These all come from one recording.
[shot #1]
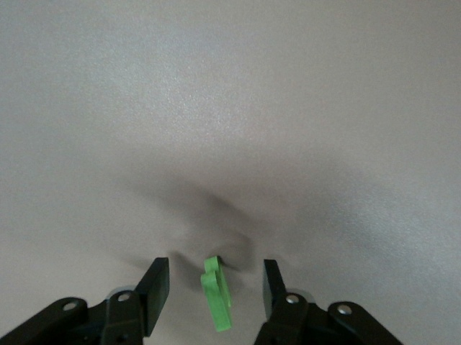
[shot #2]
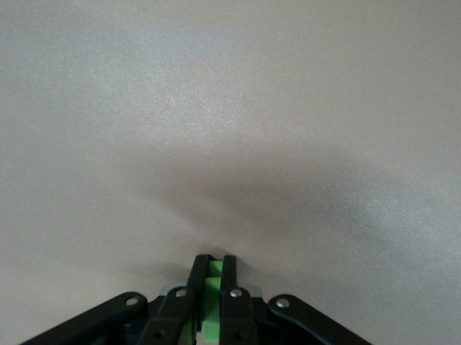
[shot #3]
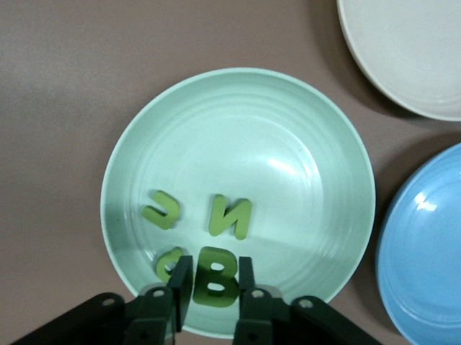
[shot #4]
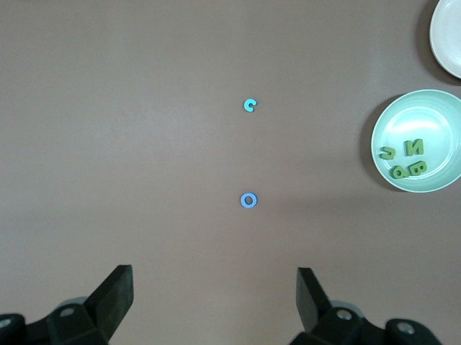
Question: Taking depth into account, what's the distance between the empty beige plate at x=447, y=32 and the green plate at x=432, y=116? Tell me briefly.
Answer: I'd say 6.1 inches.

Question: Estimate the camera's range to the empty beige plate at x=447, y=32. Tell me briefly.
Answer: It's 20.6 inches away.

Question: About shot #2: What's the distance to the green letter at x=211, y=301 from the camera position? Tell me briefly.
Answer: 5.2 inches.

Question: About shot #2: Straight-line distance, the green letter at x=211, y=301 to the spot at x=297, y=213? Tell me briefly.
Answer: It comes to 2.5 inches.

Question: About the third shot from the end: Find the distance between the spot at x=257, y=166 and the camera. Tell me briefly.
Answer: Looks like 5.9 inches.

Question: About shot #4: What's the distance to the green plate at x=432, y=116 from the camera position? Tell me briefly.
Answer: 21.4 inches from the camera.

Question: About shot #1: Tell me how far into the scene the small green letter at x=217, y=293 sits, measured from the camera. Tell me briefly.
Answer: Maybe 5.7 inches.

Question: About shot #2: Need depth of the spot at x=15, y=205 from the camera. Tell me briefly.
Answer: 6.1 inches or so.

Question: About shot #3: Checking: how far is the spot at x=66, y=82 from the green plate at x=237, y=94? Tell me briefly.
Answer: That's roughly 4.9 inches.

